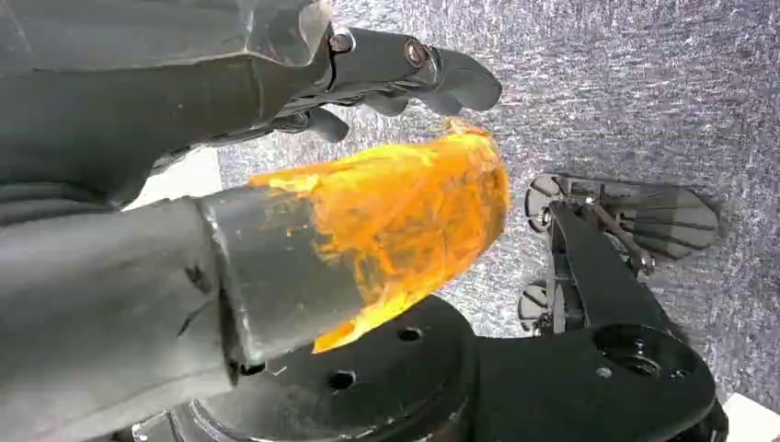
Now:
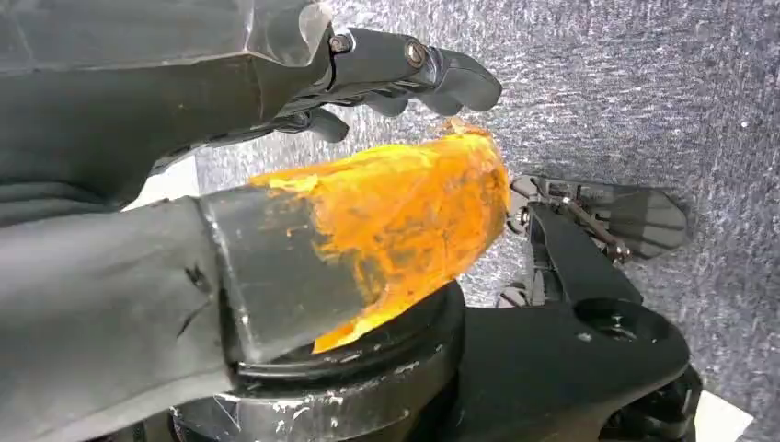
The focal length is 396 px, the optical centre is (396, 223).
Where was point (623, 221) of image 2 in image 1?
[649, 221]
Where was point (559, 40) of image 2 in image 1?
[581, 33]
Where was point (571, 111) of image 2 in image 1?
[594, 107]
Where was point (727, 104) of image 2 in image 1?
[763, 97]
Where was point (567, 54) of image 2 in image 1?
[589, 48]
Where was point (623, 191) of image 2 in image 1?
[649, 190]
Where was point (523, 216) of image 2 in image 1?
[545, 217]
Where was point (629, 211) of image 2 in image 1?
[656, 210]
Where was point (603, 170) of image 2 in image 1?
[628, 168]
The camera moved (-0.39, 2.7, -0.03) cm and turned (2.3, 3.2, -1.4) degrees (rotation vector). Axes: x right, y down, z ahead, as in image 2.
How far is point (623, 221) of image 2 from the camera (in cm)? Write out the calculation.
In image 1: (649, 221)
Lens distortion: small
With the camera's turn undone = (649, 221) rotated by (-2.3, -3.2, 1.4) degrees = (619, 242)
Parallax in y = 242 − 221 = 21 px
Pixels from centre = 242 − 223 = 19 px
Depth = (focal length × move down − pixels from centre × move ahead) ÷ parallax = (396 × 2.7 − 19 × (-0.03)) ÷ 21 = (1069.2 − (-0.57)) ÷ 21 = 1069.77 ÷ 21 = 50.9 cm
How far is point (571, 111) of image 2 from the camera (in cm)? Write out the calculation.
In image 1: (594, 107)
Lens distortion: small
With the camera's turn undone = (594, 107) rotated by (-2.3, -3.2, 1.4) degrees = (568, 131)
Parallax in y = 131 − 111 = 20 px
Pixels from centre = 131 − 223 = -92 px
Depth = (focal length × move down − pixels from centre × move ahead) ÷ parallax = (396 × 2.7 − (-92) × (-0.03)) ÷ 20 = (1069.2 − 2.76) ÷ 20 = 1066.44 ÷ 20 = 53.3 cm
